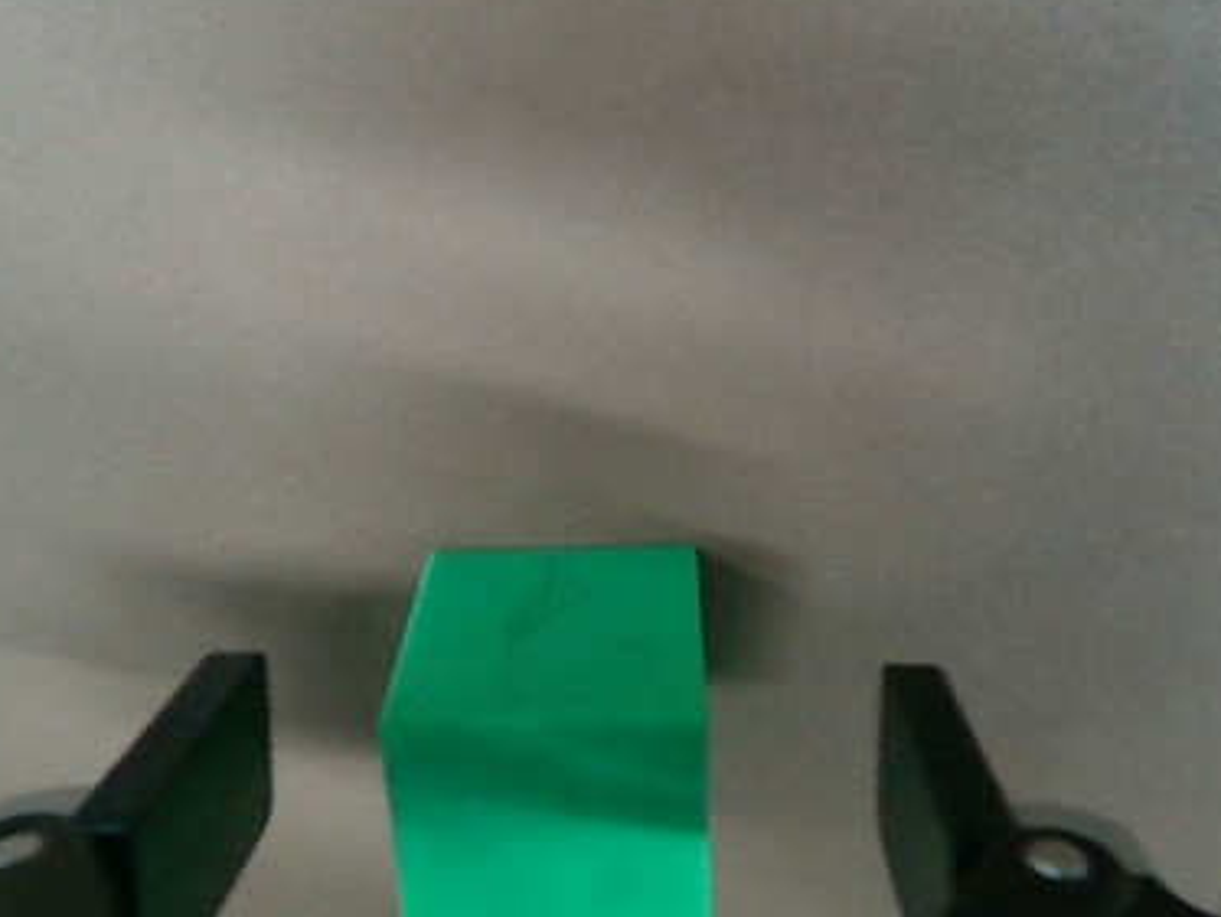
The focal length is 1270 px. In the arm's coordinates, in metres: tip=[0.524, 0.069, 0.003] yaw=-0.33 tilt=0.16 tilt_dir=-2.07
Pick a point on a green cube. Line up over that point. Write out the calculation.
Green cube: pixel (550, 748)
Spot straight below the gripper: (573, 759)
Gap right in the image ≈ 0.001 m
Gap up in the image ≈ 0.022 m
Image right, in the arm's axes = (cos(yaw), sin(yaw)) = (cos(-0.33), sin(-0.33)) = (0.946, -0.324)
Image up, in the arm's axes = (-sin(yaw), cos(yaw)) = (0.324, 0.946)
Move = gap right × image right + gap up × image up = 0.001 × (0.946, -0.324) + 0.022 × (0.324, 0.946) = (0.008, 0.020) m
New position = tip + move = (0.524, 0.069) + (0.008, 0.020) = (0.532, 0.089) m
Length of the move = √(0.008² + 0.020²) = 0.022 m
Lined up before moving (within 0.02 m)? 0.022 ≥ 0.02, so no
